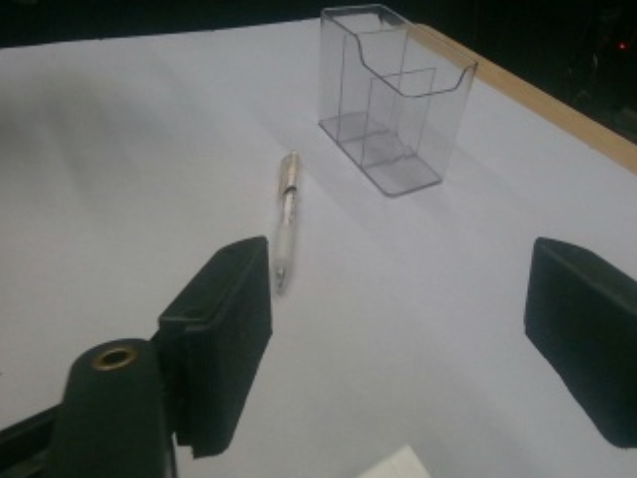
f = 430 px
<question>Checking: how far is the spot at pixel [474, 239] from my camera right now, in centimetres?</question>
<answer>31.4</answer>
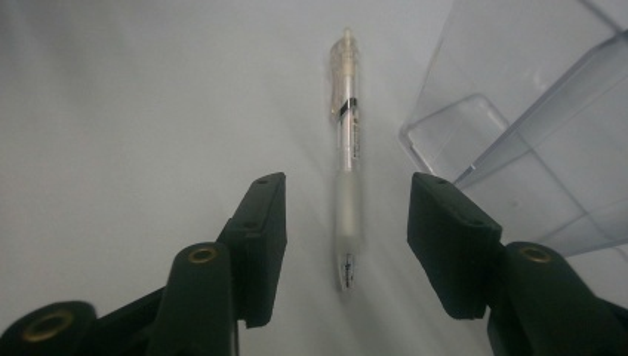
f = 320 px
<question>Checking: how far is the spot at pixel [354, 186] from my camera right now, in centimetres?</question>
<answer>16.3</answer>
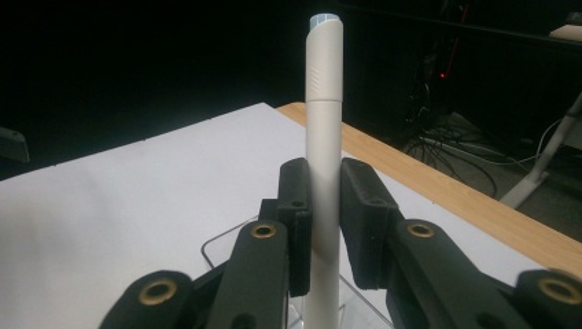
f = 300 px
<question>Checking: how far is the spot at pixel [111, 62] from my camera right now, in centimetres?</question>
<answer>52.9</answer>
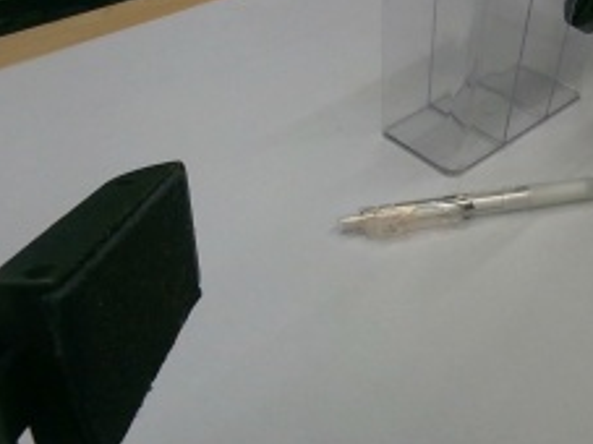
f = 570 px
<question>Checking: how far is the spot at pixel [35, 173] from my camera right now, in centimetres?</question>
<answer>33.7</answer>
